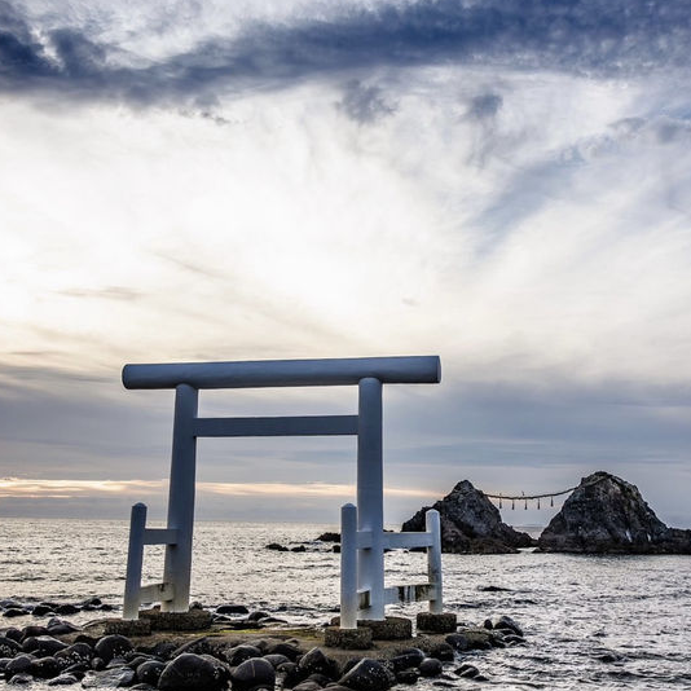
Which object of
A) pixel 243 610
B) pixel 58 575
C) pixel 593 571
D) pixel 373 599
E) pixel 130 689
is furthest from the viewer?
pixel 593 571

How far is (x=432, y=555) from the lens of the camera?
1243 centimetres

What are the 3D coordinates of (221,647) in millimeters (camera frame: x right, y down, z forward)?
(-1732, 4240, 10699)

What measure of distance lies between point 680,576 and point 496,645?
3231 centimetres

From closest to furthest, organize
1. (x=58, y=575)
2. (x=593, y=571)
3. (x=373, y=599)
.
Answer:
(x=373, y=599) → (x=58, y=575) → (x=593, y=571)

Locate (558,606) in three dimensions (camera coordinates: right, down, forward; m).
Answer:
(6.32, 7.76, 22.65)

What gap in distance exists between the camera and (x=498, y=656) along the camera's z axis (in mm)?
12200

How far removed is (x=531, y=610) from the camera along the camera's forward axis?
69.7 feet

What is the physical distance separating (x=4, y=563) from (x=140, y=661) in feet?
117

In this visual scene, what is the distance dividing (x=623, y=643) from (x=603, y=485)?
62763mm

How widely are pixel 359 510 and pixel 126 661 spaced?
374 centimetres

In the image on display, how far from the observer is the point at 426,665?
1006 centimetres

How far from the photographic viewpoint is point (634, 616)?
2044 centimetres

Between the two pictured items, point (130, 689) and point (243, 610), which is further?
point (243, 610)

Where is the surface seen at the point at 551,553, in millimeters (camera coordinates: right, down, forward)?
(18805, 18966, 69488)

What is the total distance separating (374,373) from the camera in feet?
37.4

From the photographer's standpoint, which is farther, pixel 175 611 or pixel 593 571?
pixel 593 571

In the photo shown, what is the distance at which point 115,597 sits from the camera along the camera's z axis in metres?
24.2

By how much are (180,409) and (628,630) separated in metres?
11.6

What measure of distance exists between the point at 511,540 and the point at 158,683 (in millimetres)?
72192

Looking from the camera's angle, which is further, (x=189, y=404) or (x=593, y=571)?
(x=593, y=571)

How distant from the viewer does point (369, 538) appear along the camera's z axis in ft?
35.8

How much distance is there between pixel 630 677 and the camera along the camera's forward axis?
37.4ft
